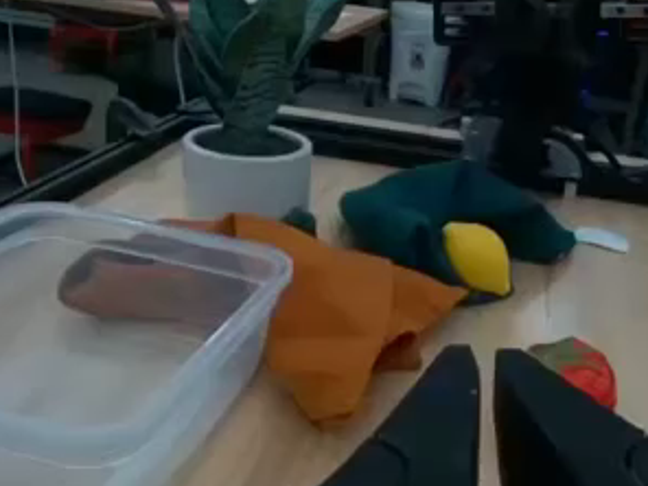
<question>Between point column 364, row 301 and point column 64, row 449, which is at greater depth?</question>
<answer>Farther: point column 364, row 301</answer>
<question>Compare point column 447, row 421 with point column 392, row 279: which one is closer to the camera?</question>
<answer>That's point column 447, row 421.</answer>
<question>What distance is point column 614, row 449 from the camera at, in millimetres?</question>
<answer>Approximately 67 mm.</answer>
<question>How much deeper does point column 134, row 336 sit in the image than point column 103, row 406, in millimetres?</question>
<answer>Depth difference is 60 mm.</answer>
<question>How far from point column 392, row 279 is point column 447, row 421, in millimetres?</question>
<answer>Close to 349 mm.</answer>
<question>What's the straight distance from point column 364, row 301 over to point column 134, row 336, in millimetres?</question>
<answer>Looks like 140 mm.</answer>
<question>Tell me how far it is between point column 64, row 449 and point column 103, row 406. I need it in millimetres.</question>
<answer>Around 119 mm, point to point.</answer>
